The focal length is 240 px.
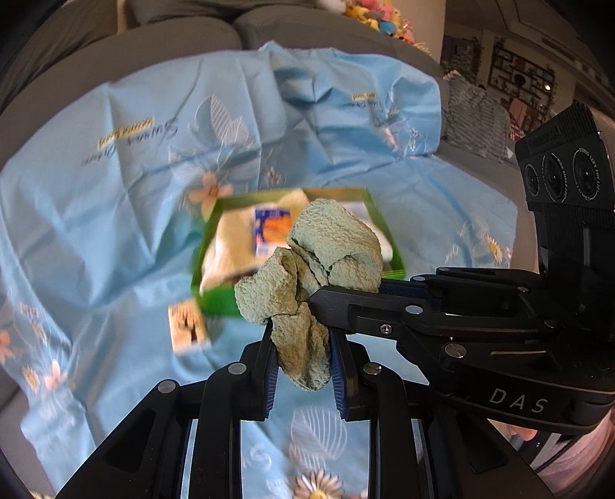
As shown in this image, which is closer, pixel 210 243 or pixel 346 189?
pixel 210 243

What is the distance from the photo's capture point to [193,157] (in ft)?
1.041

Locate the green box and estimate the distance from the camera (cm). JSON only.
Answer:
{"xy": [219, 299], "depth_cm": 28.3}

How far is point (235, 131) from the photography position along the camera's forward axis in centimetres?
34.1

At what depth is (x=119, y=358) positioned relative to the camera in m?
0.265

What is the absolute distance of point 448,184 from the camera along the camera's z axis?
0.578 m

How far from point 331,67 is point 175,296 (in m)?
0.615

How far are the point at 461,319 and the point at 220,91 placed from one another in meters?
0.434

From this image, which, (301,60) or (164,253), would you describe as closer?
(164,253)

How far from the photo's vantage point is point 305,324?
0.327 ft

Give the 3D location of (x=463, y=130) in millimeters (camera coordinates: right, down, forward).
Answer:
(834, -695, 895)

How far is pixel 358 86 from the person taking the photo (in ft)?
1.505

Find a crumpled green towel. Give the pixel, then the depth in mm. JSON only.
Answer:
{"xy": [319, 265], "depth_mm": 111}

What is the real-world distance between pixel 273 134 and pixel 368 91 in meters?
0.309

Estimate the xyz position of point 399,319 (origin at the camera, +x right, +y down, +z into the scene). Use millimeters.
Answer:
(35, 21, 82)

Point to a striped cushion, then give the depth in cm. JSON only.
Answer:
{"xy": [472, 123], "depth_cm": 87.1}

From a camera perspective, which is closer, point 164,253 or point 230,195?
point 164,253

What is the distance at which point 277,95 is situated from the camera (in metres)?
0.357

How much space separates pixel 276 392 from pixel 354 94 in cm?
59.8

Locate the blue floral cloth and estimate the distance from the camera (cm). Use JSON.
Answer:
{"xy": [115, 215], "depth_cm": 26.9}

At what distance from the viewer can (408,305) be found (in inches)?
3.26
